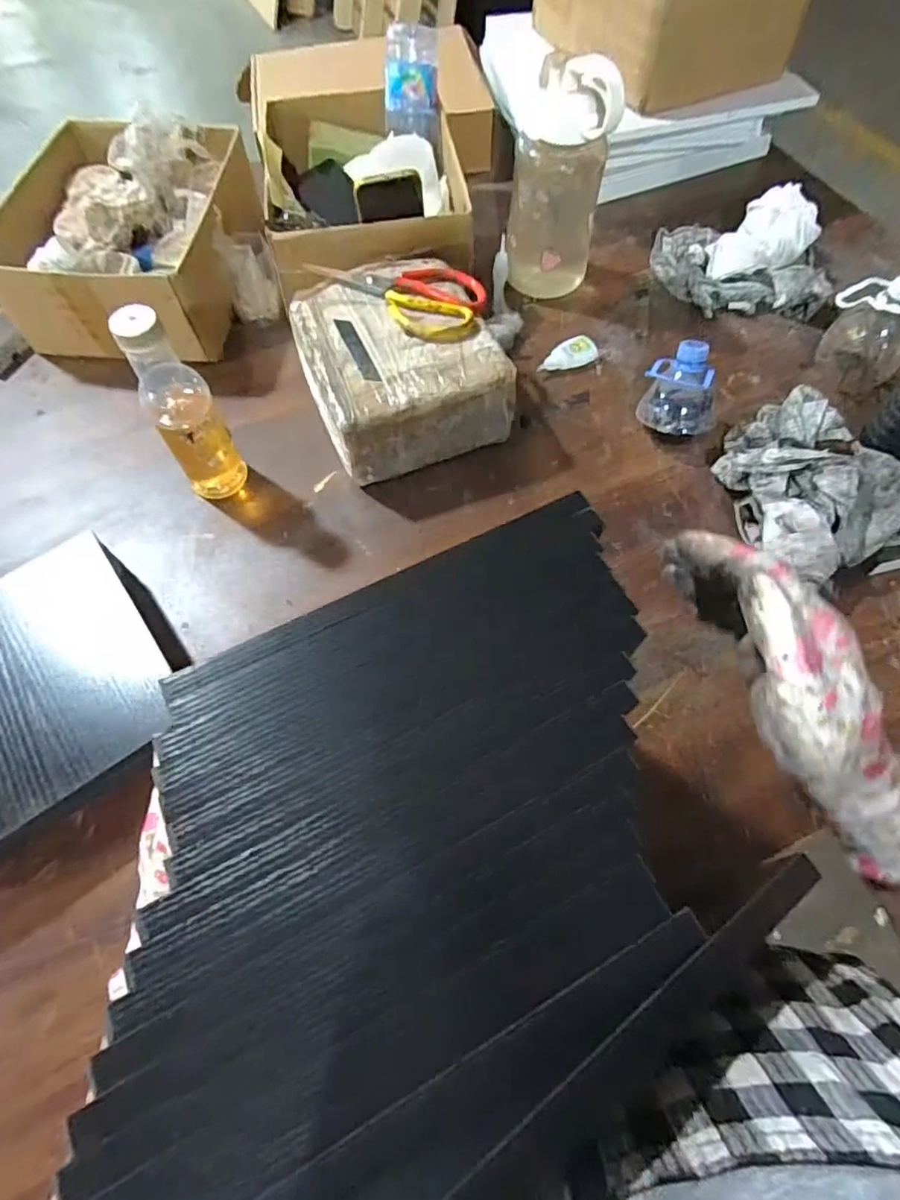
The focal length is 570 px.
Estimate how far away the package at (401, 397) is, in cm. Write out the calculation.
Opposite edges: (326, 282), (393, 479)
True span ≈ 24.3 cm
Span in the image = sqrt((393 - 326)^2 + (479 - 282)^2) = 208 px
Distance from the camera = focal length * true span / span in the image = 570 * 24.3 / 208 = 66.6 cm
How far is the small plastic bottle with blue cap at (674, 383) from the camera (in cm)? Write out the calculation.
Opposite edges: (685, 340), (684, 438)
True span ≈ 11.2 cm
Span in the image = sqrt((685 - 684)^2 + (438 - 340)^2) = 98 px
Distance from the camera = focal length * true span / span in the image = 570 * 11.2 / 98 = 65.1 cm
